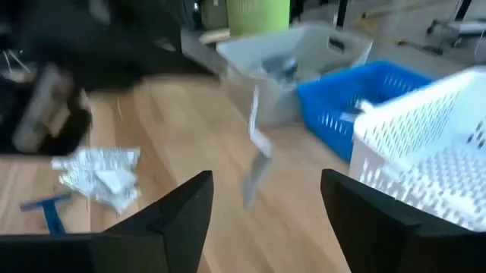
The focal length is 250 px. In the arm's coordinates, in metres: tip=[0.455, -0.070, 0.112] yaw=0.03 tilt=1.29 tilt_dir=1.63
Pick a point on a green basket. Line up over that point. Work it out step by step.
Green basket: pixel (257, 16)
Where the gripper would land: below the picture
Offset right in the picture ≈ 0.005 m
Offset up in the picture ≈ 0.356 m
Picture right, in the arm's axes = (cos(yaw), sin(yaw)) = (cos(0.03), sin(0.03)) = (1.000, 0.030)
Picture up, in the arm's axes = (-sin(yaw), cos(yaw)) = (-0.030, 1.000)
Move = offset right * picture right + offset up * picture up = 0.005 * (1.000, 0.030) + 0.356 * (-0.030, 1.000) = (-0.006, 0.356) m
Goal = tip + move = (0.455, -0.070) + (-0.006, 0.356) = (0.449, 0.286) m
Length of the move = sqrt((-0.006)^2 + 0.356^2) = 0.356 m
Already lined up (within 0.02 m)? 0.356 >= 0.02, so no
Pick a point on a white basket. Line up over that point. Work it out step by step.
White basket: pixel (419, 158)
Where the gripper would land: below the picture
Offset right in the picture ≈ 0.172 m
Offset up in the picture ≈ 0.126 m
Picture right, in the arm's axes = (cos(yaw), sin(yaw)) = (cos(0.03), sin(0.03)) = (1.000, 0.030)
Picture up, in the arm's axes = (-sin(yaw), cos(yaw)) = (-0.030, 1.000)
Move = offset right * picture right + offset up * picture up = 0.172 * (1.000, 0.030) + 0.126 * (-0.030, 1.000) = (0.168, 0.131) m
Goal = tip + move = (0.455, -0.070) + (0.168, 0.131) = (0.623, 0.061) m
Length of the move = sqrt(0.168^2 + 0.131^2) = 0.213 m
Already lined up (within 0.02 m)? 0.213 >= 0.02, so no
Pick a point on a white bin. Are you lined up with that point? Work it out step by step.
White bin: pixel (301, 42)
Where the gripper would land: below the picture
Offset right in the picture ≈ 0.080 m
Offset up in the picture ≈ 0.370 m
Picture right, in the arm's axes = (cos(yaw), sin(yaw)) = (cos(0.03), sin(0.03)) = (1.000, 0.030)
Picture up, in the arm's axes = (-sin(yaw), cos(yaw)) = (-0.030, 1.000)
Move = offset right * picture right + offset up * picture up = 0.080 * (1.000, 0.030) + 0.370 * (-0.030, 1.000) = (0.069, 0.372) m
Goal = tip + move = (0.455, -0.070) + (0.069, 0.372) = (0.524, 0.302) m
Length of the move = sqrt(0.069^2 + 0.372^2) = 0.378 m
Lined up (within 0.02 m)? 0.378 >= 0.02, so no
